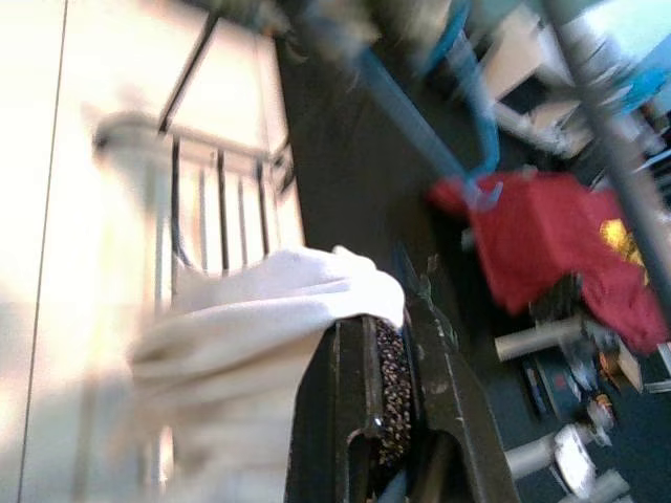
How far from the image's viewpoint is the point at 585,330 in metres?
1.231

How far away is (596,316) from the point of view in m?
1.213

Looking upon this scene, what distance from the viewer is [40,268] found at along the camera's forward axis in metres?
0.856

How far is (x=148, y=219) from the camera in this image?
39.62 inches

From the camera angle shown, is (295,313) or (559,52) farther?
(559,52)

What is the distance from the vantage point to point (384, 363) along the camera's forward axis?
0.077 metres

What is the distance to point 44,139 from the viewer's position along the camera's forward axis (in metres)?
0.940

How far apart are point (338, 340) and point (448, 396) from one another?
2.2 centimetres

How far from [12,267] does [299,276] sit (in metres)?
0.952

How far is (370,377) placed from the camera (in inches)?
2.84

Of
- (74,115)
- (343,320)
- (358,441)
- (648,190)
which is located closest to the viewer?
(358,441)

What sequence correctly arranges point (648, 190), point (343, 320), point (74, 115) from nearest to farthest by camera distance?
point (343, 320) → point (648, 190) → point (74, 115)

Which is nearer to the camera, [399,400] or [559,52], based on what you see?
[399,400]

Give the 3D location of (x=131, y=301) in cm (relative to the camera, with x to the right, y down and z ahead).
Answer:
(-44.6, 11.6, 92.4)

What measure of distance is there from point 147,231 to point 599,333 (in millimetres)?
1271

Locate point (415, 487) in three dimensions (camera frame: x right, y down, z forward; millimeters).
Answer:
(12, 37, 65)

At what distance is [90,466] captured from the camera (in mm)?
791

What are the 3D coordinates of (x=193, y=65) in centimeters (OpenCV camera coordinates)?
(-27.7, -35.8, 82.4)

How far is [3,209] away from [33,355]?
30.5 centimetres

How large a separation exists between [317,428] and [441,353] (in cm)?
2.6

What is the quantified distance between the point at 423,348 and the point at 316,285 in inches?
1.29

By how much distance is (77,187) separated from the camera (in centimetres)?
94.4

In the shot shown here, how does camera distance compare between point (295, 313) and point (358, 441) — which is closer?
point (358, 441)
